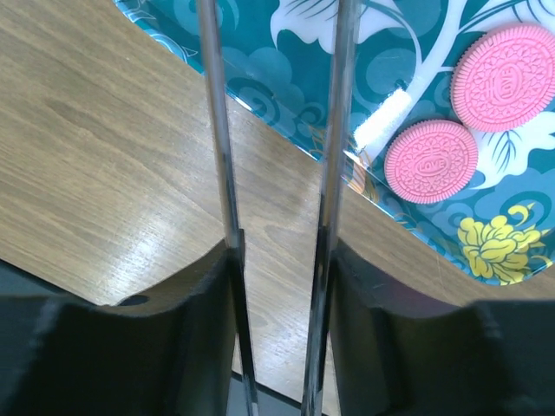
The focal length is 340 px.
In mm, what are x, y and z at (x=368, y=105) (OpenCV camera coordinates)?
(41, -49, 158)

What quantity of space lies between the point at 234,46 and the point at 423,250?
0.157 m

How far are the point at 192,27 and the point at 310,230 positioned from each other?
12.2cm

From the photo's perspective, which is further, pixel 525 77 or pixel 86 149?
pixel 86 149

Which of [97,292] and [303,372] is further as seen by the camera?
[303,372]

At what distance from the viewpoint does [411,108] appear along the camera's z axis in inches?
6.21

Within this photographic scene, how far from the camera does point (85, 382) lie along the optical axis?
0.038 m

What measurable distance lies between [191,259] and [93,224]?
0.213ft

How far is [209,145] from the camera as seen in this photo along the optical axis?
17.9 centimetres

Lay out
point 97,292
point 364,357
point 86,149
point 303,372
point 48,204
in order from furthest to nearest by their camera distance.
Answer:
point 303,372, point 97,292, point 48,204, point 86,149, point 364,357

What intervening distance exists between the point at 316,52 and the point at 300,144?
40 mm

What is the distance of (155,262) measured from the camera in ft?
0.745

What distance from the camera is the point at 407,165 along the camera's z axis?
167mm

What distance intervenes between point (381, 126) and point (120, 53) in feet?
0.421

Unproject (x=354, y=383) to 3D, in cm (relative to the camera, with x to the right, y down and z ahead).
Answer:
(1.8, 4.3, 8.5)

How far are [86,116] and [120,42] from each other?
0.146 ft

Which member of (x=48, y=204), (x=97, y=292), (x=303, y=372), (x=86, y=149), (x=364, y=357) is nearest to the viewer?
(x=364, y=357)

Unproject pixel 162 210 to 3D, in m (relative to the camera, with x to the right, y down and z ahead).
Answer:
(-0.071, 0.000, 0.204)

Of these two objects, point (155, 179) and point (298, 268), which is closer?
point (155, 179)

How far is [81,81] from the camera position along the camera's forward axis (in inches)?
6.49

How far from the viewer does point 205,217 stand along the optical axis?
20.5 cm

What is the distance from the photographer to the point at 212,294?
8.6cm

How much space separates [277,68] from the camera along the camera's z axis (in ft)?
0.499
